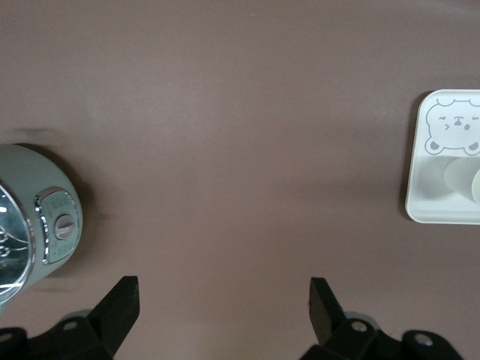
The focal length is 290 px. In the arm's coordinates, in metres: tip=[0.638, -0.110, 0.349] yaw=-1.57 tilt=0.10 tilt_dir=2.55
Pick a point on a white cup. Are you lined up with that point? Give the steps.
White cup: at (462, 172)
Spot straight below the gripper: (248, 183)
Error right in the image: about 0.329 m
Error up in the image: about 0.024 m
Image right, in the arm's axes = (cos(yaw), sin(yaw)) = (cos(-1.57), sin(-1.57)) = (0.001, -1.000)
Image up, in the arm's axes = (-sin(yaw), cos(yaw)) = (1.000, 0.001)
Move = error right * image right + error up * image up = 0.329 * (0.001, -1.000) + 0.024 * (1.000, 0.001) = (0.024, -0.329) m
New position = tip + move = (0.638, -0.110) + (0.024, -0.329) = (0.662, -0.439) m
Length of the move = sqrt(0.024^2 + (-0.329)^2) = 0.330 m
Lined up (within 0.02 m)? 0.330 >= 0.02, so no
